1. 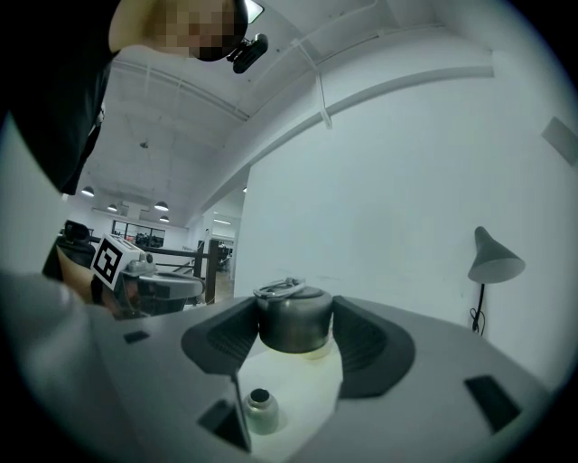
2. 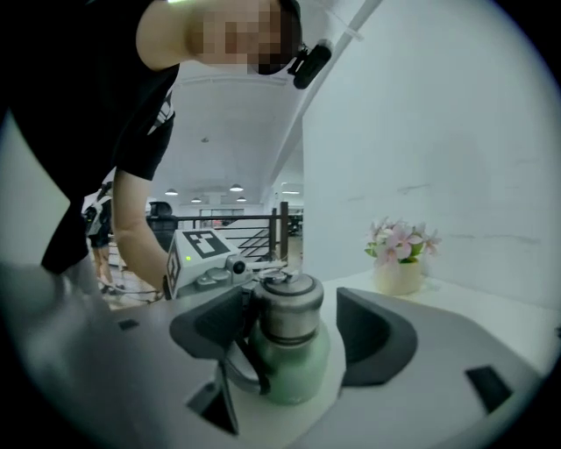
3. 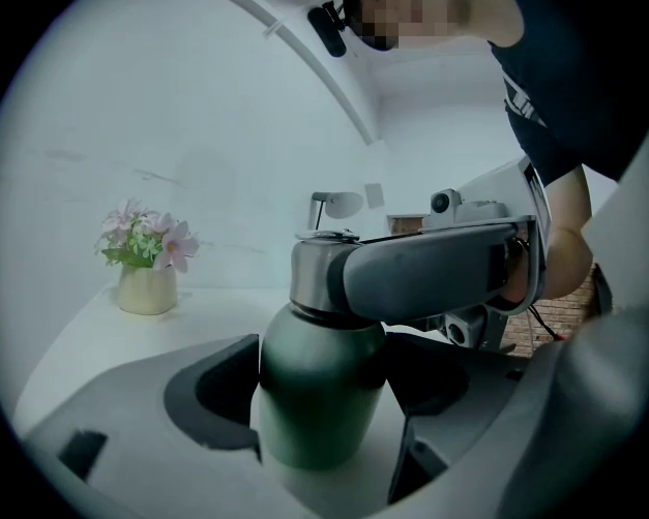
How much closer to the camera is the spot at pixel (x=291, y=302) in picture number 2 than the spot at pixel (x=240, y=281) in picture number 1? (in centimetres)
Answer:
110.9
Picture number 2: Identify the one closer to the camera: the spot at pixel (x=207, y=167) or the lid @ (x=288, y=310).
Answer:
lid @ (x=288, y=310)
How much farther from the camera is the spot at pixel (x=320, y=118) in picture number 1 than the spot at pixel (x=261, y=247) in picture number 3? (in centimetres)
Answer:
30.3
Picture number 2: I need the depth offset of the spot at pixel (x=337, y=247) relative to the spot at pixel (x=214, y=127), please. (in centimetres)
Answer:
-193.0
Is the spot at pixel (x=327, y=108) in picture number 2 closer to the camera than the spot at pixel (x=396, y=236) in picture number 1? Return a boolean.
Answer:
False
